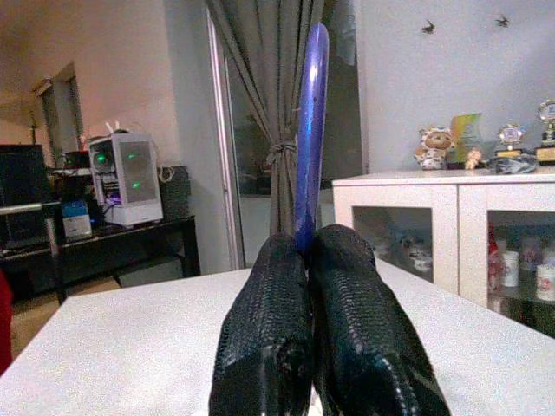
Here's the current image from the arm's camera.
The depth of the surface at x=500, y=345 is 0.469 meters.
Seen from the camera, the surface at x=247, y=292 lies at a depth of 0.069 meters.
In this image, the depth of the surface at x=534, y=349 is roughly 0.453 meters.
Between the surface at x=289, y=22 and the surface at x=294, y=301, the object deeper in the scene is the surface at x=289, y=22.
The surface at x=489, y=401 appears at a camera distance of 0.370 meters.
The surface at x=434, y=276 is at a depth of 0.924 meters.
